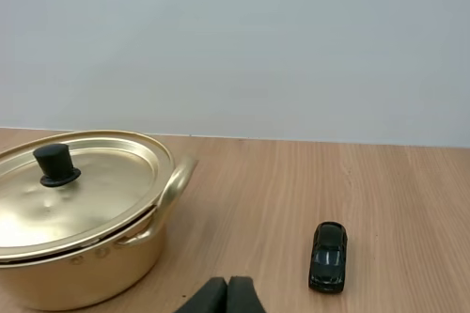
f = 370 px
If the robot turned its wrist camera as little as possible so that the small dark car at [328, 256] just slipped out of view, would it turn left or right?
left
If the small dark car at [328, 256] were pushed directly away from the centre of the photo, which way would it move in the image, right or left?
right
